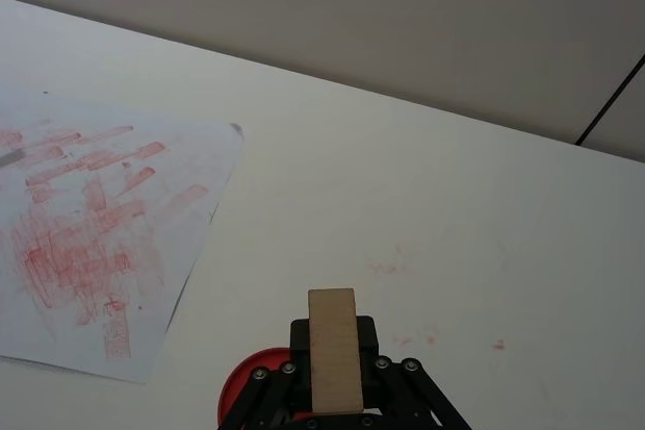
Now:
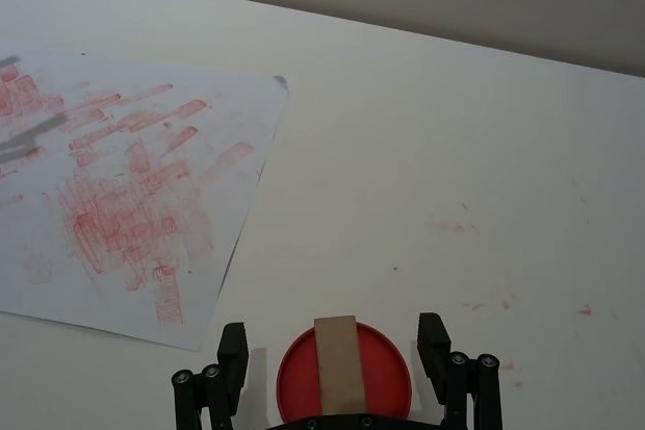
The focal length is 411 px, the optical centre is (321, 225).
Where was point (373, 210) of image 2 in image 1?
[316, 252]
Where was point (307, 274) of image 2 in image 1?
[252, 310]
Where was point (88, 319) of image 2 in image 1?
[35, 353]
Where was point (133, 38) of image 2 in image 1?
[97, 80]
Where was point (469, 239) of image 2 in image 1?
[401, 280]
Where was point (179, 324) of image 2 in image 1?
[127, 358]
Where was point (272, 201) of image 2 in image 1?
[222, 241]
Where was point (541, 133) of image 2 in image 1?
[467, 186]
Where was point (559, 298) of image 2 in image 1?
[477, 334]
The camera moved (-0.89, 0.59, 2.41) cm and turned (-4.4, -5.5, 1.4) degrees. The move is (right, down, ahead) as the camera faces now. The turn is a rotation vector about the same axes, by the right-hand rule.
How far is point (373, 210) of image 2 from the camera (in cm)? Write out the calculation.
Match in image 1: (316, 252)
Lens distortion: small
With the camera's turn undone = (316, 252) rotated by (4.4, 5.5, -1.4) degrees = (356, 220)
Parallax in x = 356 - 373 = -17 px
Pixels from centre = 356 - 321 = 35 px
Depth = (focal length · move right - pixels from centre · move ahead) / parallax = (411 · (-0.89) - 35 · 2.41) / (-17) = (-365.79 - 84.35) / (-17) = -450.14 / (-17) = 26.5 cm
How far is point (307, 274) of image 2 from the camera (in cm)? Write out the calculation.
Match in image 1: (252, 310)
Lens distortion: small
With the camera's turn undone = (252, 310) rotated by (4.4, 5.5, -1.4) degrees = (294, 278)
Parallax in x = 294 - 307 = -13 px
Pixels from centre = 294 - 321 = -27 px
Depth = (focal length · move right - pixels from centre · move ahead) / parallax = (411 · (-0.89) - (-27) · 2.41) / (-13) = (-365.79 - (-65.07)) / (-13) = -300.72 / (-13) = 23.1 cm
